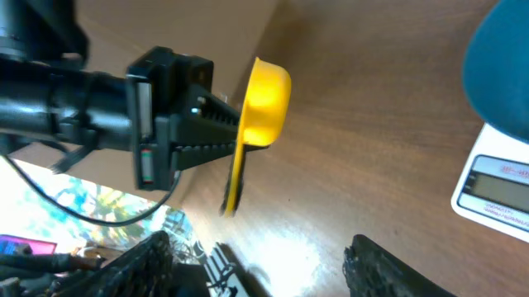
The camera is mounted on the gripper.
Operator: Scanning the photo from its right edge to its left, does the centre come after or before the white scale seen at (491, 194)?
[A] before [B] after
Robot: [B] after
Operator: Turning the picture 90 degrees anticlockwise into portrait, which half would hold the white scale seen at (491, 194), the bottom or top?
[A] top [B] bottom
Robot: [A] top
